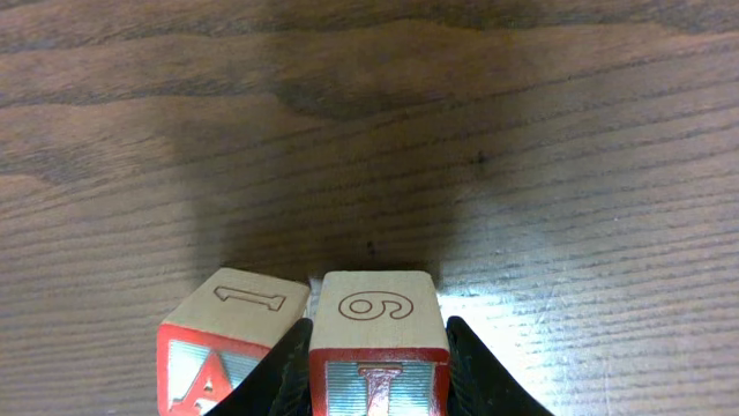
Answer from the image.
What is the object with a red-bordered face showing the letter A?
It is a wooden toy letter block.
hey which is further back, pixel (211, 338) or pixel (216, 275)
pixel (216, 275)
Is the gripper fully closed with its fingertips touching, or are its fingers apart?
Its fingers are apart, around a block.
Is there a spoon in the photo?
No, there isn't.
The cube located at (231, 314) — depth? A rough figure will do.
94 mm
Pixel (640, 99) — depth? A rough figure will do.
90 mm
